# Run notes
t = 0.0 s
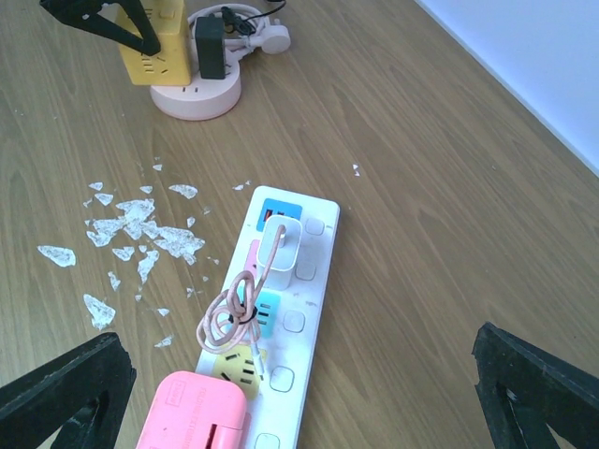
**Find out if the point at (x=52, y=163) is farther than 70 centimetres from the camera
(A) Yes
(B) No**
(B) No

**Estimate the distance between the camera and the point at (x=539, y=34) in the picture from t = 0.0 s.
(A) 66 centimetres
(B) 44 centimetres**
(B) 44 centimetres

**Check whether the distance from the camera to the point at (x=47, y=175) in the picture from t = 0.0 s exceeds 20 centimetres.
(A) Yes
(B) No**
(A) Yes

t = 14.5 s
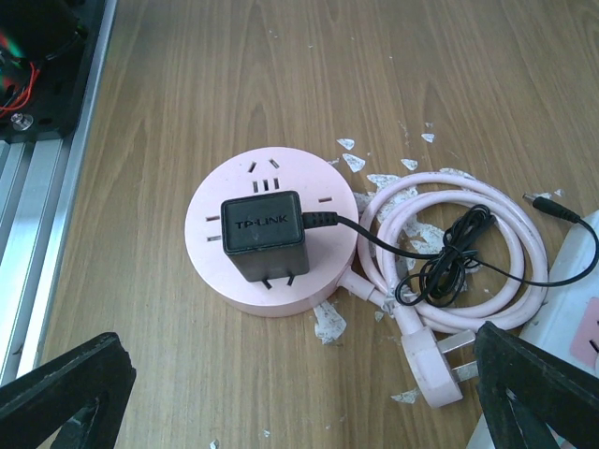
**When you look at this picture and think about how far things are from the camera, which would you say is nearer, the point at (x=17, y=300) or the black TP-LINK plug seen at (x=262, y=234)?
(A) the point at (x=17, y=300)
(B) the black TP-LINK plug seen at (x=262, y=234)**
(B) the black TP-LINK plug seen at (x=262, y=234)

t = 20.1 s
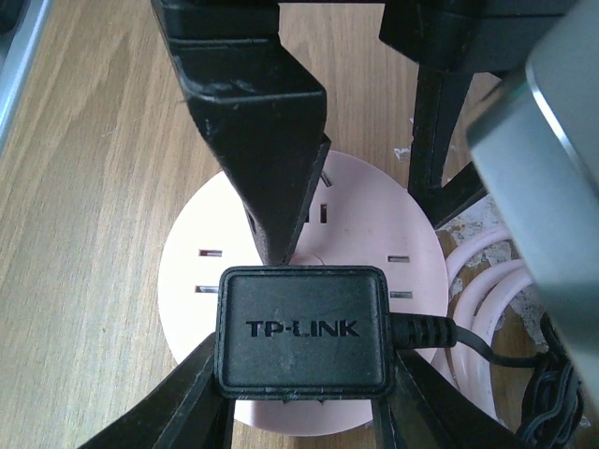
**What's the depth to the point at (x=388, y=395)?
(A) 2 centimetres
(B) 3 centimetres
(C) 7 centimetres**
(C) 7 centimetres

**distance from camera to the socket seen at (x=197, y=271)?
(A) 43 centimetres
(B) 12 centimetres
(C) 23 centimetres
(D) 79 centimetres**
(B) 12 centimetres

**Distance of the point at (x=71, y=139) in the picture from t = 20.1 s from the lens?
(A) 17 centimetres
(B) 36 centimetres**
(A) 17 centimetres

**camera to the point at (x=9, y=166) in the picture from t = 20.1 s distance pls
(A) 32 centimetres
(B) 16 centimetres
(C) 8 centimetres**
(B) 16 centimetres

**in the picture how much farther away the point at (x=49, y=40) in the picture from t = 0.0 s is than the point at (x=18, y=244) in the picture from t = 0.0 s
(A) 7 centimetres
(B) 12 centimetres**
(B) 12 centimetres

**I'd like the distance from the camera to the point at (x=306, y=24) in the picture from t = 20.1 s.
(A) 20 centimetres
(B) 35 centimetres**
(A) 20 centimetres

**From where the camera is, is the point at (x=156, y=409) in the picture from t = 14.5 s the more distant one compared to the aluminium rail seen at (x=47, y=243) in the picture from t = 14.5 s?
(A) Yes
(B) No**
(B) No

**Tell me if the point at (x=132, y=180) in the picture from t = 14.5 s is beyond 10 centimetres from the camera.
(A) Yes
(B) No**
(A) Yes

